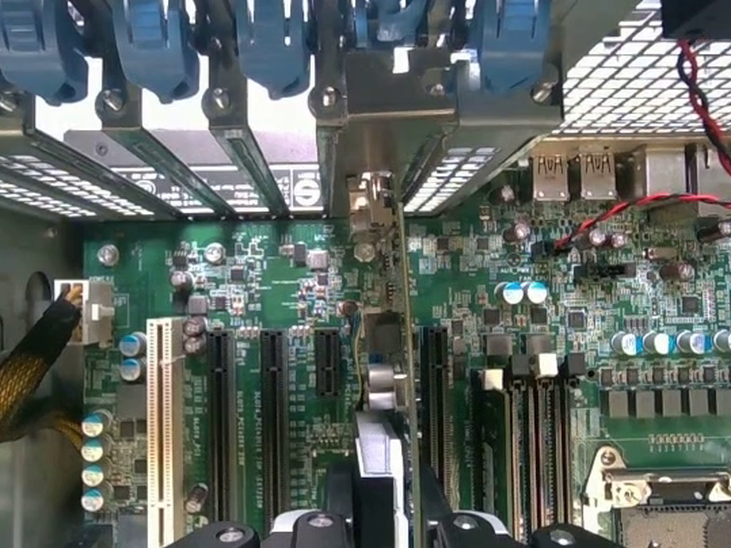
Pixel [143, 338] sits 200 mm from the camera.
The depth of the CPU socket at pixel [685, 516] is 210 mm.
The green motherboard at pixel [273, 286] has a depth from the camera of 207 mm.
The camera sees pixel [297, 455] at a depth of 205 mm.
